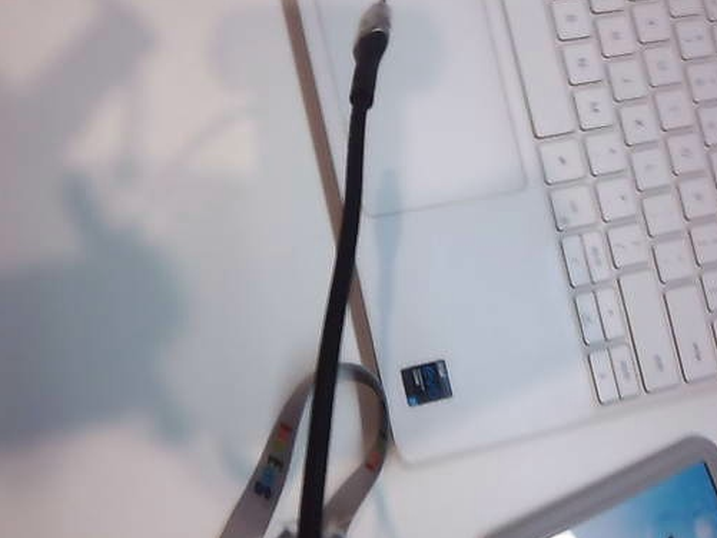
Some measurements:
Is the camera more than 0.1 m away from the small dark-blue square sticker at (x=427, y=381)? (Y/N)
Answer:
Y
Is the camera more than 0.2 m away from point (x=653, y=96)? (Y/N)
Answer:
Y
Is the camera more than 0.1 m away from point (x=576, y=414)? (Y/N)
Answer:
Y
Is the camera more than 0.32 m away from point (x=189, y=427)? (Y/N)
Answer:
N
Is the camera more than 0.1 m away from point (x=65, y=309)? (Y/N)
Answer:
Y
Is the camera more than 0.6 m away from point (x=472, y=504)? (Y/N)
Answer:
N
